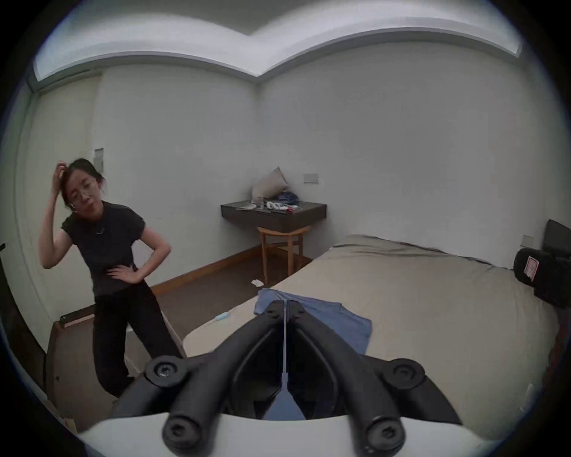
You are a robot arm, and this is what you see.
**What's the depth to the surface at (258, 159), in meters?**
About 1.946 m

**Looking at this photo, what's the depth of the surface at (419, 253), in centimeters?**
About 97.0 cm

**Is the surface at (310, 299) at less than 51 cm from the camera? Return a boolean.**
False

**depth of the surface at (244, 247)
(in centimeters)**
About 203.3 cm

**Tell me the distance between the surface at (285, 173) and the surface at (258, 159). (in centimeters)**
About 39.8 cm

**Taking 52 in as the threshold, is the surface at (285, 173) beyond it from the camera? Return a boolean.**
True

